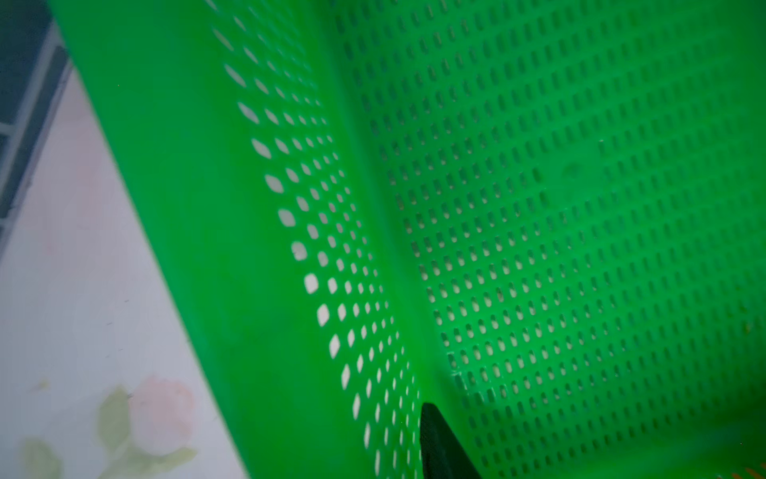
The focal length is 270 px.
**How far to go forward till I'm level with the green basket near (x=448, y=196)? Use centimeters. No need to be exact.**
roughly 7 cm

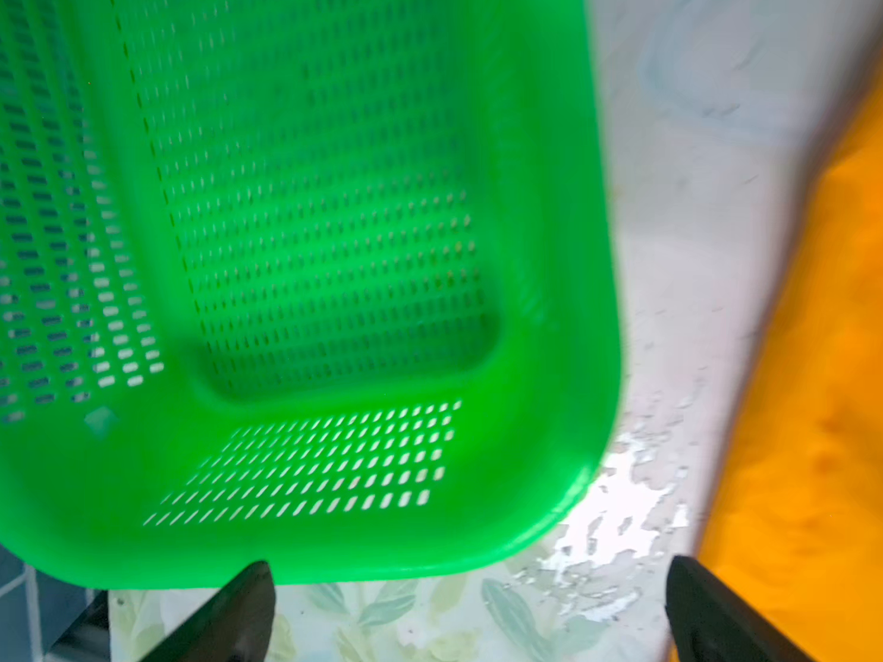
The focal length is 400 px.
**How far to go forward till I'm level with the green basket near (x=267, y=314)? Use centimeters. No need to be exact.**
roughly 15 cm

